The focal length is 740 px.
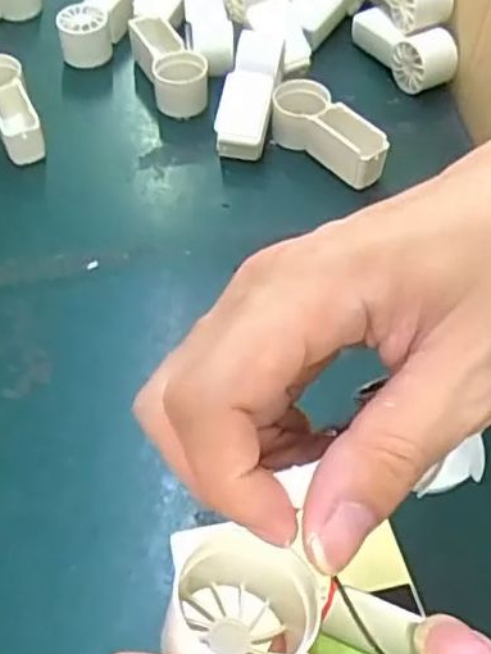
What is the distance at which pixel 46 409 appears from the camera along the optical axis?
1.311 ft

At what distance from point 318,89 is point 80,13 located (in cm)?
20.4

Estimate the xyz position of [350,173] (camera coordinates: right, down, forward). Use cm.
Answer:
(7.1, -10.3, 51.3)

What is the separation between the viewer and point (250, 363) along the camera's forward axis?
17.3cm

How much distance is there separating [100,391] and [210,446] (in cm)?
25.0

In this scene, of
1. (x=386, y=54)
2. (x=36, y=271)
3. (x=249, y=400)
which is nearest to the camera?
(x=249, y=400)

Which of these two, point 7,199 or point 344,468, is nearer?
point 344,468

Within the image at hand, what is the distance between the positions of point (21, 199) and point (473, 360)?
39.8 centimetres

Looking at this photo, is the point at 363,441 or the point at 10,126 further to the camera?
the point at 10,126

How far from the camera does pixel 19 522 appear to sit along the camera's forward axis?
36.3cm

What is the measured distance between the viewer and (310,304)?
177 mm

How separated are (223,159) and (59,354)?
193mm

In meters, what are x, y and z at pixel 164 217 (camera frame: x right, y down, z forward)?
(-0.054, -0.073, 0.498)

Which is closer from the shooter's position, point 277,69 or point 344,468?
point 344,468

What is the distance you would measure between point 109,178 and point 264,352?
380 mm

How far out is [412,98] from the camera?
572 millimetres

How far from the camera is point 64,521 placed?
362mm

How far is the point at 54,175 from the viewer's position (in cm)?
52.6

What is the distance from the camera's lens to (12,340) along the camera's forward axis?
1.412ft

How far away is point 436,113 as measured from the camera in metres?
0.56

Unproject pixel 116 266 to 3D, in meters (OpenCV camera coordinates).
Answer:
(-0.082, -0.038, 0.470)

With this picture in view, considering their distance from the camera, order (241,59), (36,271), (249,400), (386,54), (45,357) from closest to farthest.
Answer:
(249,400), (45,357), (36,271), (241,59), (386,54)

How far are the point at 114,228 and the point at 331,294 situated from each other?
0.33 m
